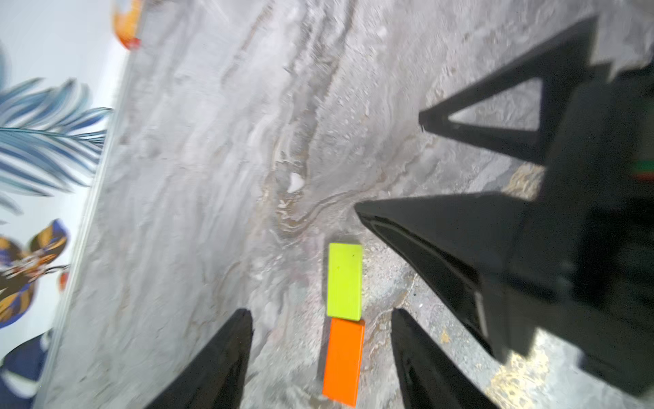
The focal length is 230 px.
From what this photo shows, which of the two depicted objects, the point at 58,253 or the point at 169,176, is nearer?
the point at 169,176

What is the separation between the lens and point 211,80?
29.5 centimetres

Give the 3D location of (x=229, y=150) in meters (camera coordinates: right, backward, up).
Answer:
(-0.110, -0.273, 0.048)

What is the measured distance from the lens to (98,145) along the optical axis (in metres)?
0.341

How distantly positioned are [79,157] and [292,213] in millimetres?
353

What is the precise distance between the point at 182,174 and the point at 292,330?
0.714 ft

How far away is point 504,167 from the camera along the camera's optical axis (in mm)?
192

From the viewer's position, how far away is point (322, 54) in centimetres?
25.4

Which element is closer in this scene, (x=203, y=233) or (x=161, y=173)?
(x=203, y=233)

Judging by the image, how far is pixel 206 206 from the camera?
271 mm

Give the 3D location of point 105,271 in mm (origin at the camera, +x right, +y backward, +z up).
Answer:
(-289, -304, -97)

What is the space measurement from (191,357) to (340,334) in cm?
17.6

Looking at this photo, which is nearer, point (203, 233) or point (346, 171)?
point (346, 171)

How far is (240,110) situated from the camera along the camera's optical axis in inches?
10.85

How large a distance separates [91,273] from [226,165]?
245 millimetres

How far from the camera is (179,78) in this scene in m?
0.311

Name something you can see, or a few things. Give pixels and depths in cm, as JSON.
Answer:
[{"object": "green block", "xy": [344, 282], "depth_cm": 20.0}, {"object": "orange block", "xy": [343, 362], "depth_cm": 19.3}]

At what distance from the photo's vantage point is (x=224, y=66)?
292mm
